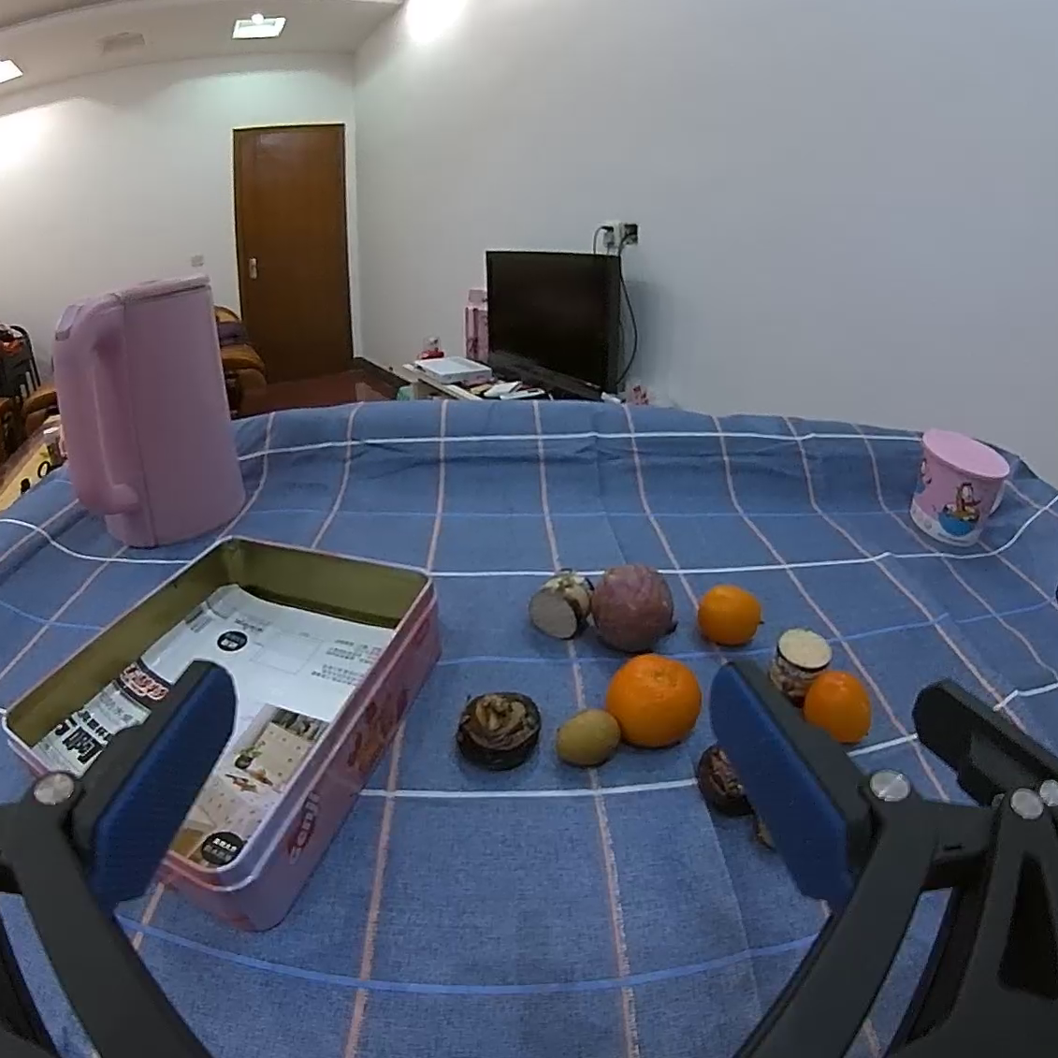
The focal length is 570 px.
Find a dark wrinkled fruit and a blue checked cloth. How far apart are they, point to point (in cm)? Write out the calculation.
Dark wrinkled fruit: pixel (499, 730), depth ≈ 23.9 cm
Blue checked cloth: pixel (557, 920), depth ≈ 16.7 cm
Offset across the image ≈ 5.6 cm
Depth offset = 23.9 − 16.7 = 7.2 cm
Distance = √(offset across the image² + depth offset²) = √(5.6² + 7.2²) = 9.1 cm
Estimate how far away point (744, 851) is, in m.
0.184
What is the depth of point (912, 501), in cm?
45.4
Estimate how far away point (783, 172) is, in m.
1.100
